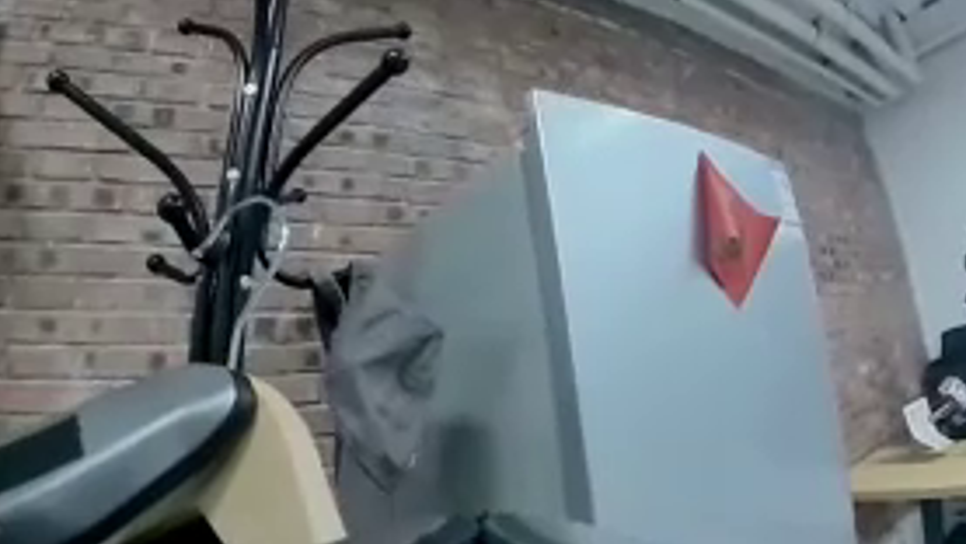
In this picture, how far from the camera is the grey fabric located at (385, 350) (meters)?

The grey fabric located at (385, 350) sits about 0.466 m away.

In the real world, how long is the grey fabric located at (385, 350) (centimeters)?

Around 15.4 cm, longest side.

